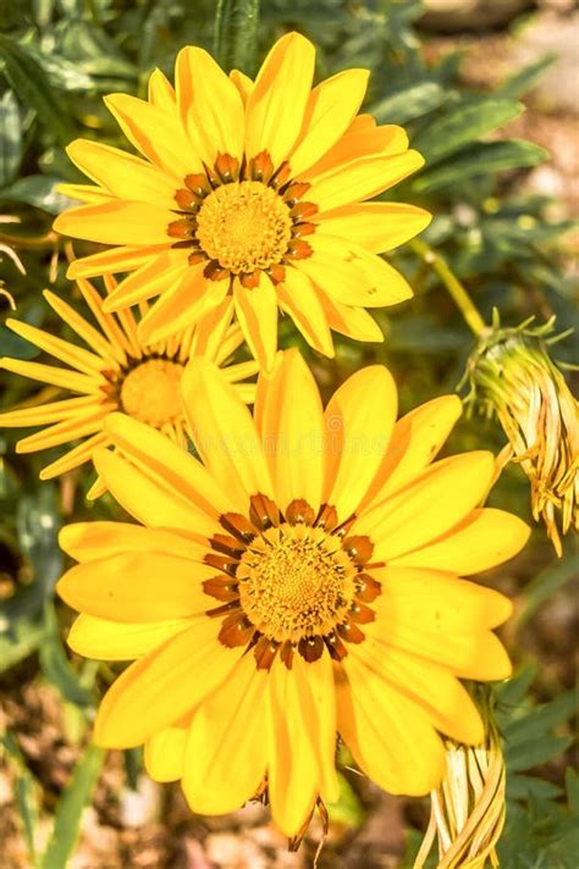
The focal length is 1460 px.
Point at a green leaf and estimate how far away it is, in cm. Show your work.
Position in the image: (480, 162)
Edges: (413, 183), (542, 148)
Span in the image = sqrt((542 - 413)^2 + (183 - 148)^2) = 134 px
Physical span ≈ 2.8 cm
Distance from the camera = focal length * physical span / span in the image = 1460 * 2.8 / 134 = 30.5 cm
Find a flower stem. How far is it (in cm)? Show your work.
Position in the image: (451, 284)
Edges: (418, 239), (483, 331)
Span in the image = sqrt((483 - 418)^2 + (331 - 239)^2) = 113 px
Physical span ≈ 2.0 cm
Distance from the camera = focal length * physical span / span in the image = 1460 * 2.0 / 113 = 25.8 cm
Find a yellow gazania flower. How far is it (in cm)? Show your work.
Position in the image: (290, 592)
Edges: (165, 779), (440, 398)
Span in the image = sqrt((440 - 165)^2 + (779 - 398)^2) = 470 px
Physical span ≈ 7.4 cm
Distance from the camera = focal length * physical span / span in the image = 1460 * 7.4 / 470 = 23.0 cm
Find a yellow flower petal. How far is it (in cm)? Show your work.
Position in the image: (290, 751)
Edges: (279, 659), (293, 835)
Span in the image = sqrt((293 - 279)^2 + (835 - 659)^2) = 177 px
Physical span ≈ 2.7 cm
Distance from the camera = focal length * physical span / span in the image = 1460 * 2.7 / 177 = 22.3 cm
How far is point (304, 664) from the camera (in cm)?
23.3
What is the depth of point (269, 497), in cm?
23.6
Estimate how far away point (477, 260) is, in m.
0.335
